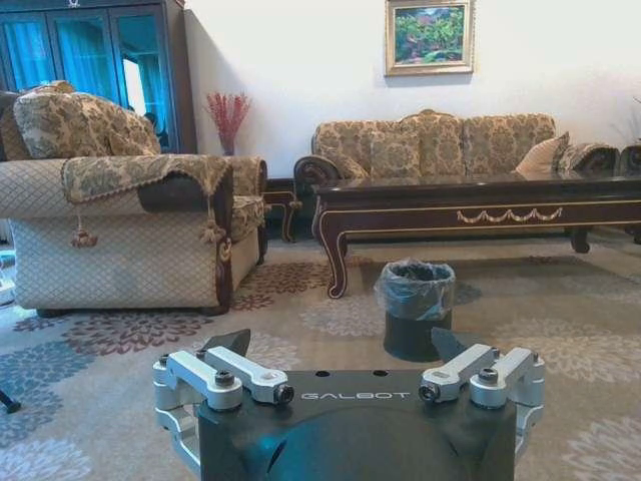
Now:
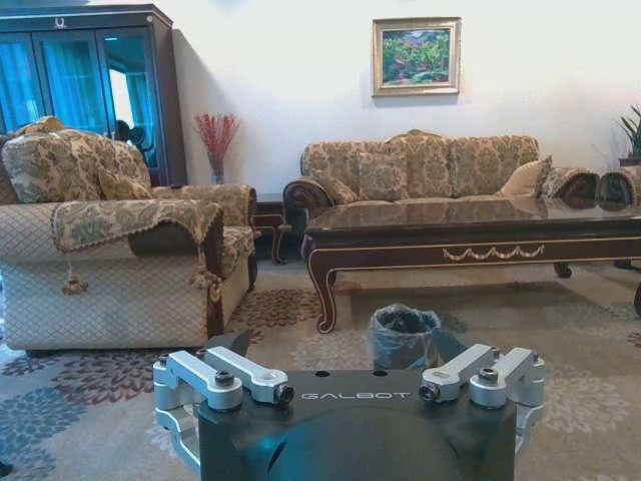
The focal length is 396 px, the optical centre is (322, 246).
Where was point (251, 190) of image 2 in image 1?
[262, 162]
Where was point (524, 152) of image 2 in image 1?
[540, 131]
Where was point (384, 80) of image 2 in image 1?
[396, 59]
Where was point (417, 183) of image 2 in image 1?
[429, 163]
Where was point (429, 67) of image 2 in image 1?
[442, 46]
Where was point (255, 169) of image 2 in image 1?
[266, 150]
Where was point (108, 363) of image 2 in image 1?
[117, 322]
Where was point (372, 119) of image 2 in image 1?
[384, 99]
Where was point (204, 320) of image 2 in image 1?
[214, 279]
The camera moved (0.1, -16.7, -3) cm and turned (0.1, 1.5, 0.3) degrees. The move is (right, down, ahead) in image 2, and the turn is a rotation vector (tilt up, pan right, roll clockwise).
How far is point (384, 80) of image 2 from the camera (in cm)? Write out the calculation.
Match in image 1: (396, 59)
Lens distortion: small
With the camera's turn undone = (396, 59) rotated by (-0.1, -1.5, -0.3) degrees = (384, 60)
Disparity in y = 60 - 80 = -20 px
Pixels from centre = 60 - 246 = -186 px
Depth = (focal length · move down - pixels from centre · move ahead) / disparity = (396 · (-16.7) - (-186) · (-3)) / (-20) = (-6613.2 - 558) / (-20) = -7171.2 / (-20) = 358.6 cm
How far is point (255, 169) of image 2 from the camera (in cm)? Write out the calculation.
Match in image 1: (266, 150)
Lens distortion: small
With the camera's turn undone = (266, 150) rotated by (-0.1, -1.5, -0.3) degrees = (255, 151)
Disparity in y = 151 - 169 = -18 px
Pixels from centre = 151 - 246 = -95 px
Depth = (focal length · move down - pixels from centre · move ahead) / disparity = (396 · (-16.7) - (-95) · (-3)) / (-18) = (-6613.2 - 285) / (-18) = -6898.2 / (-18) = 383.2 cm
